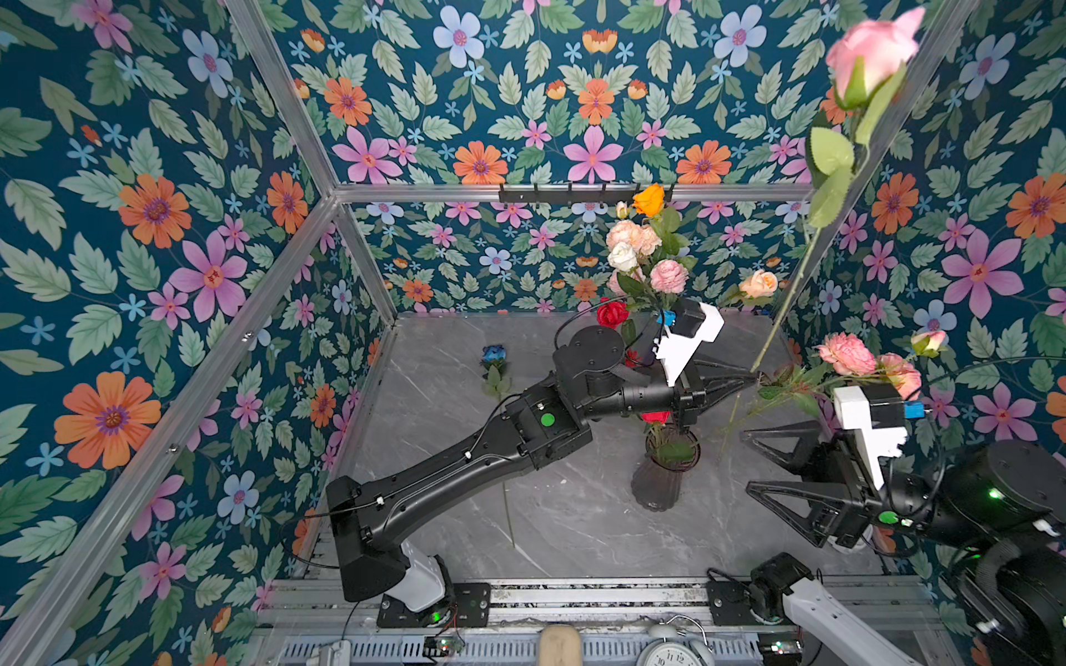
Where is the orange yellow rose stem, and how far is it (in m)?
(649, 200), 0.823 m
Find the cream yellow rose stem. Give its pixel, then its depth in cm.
(757, 290), 68.6 cm
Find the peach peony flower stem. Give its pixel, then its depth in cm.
(645, 238), 84.9 cm
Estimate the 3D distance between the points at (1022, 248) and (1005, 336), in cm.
13.2
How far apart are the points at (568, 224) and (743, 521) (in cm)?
79.2
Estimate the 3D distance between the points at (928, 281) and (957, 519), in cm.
58.7
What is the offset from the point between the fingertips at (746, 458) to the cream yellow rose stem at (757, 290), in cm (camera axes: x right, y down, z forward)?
13.5, -21.6, 25.9
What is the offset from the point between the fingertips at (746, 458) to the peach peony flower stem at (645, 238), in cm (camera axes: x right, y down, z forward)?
-2.2, -34.9, 42.2
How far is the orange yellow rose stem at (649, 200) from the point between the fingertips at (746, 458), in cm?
57.8
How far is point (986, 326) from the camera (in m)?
0.659
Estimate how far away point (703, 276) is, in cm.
116.1
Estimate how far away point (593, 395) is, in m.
0.434
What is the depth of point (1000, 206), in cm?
63.1
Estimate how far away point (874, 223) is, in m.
0.887
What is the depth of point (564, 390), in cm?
44.0
